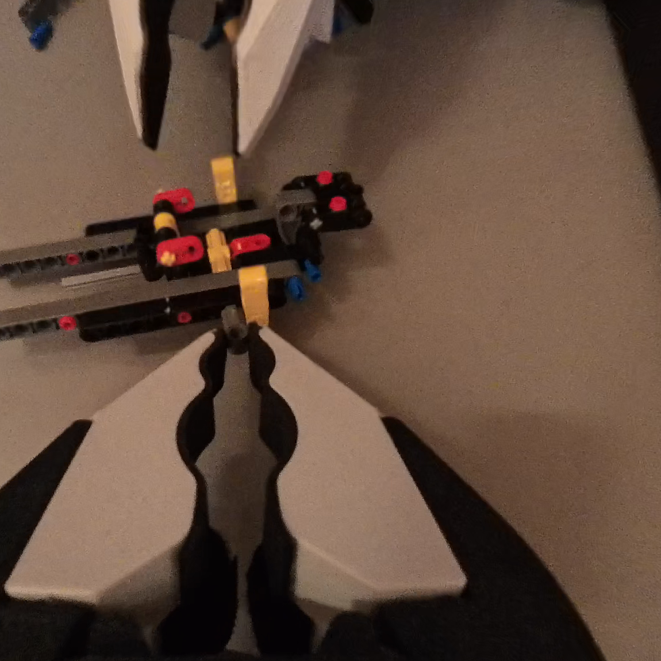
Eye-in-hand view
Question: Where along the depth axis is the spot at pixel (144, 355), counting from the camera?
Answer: Around 17.1 centimeters.

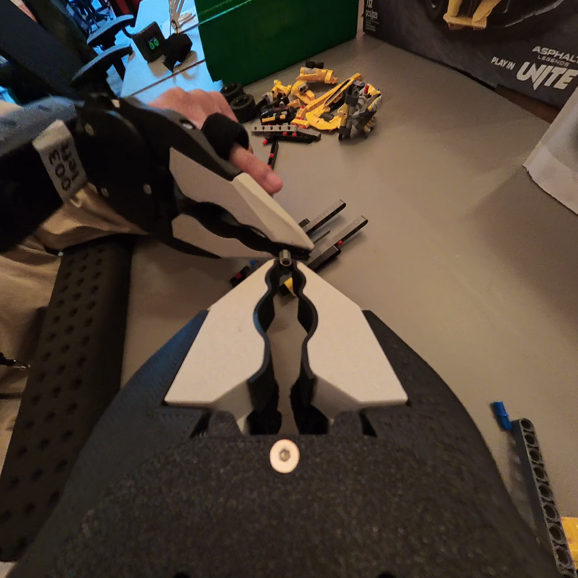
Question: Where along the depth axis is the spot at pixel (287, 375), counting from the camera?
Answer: Around 20.3 centimeters.

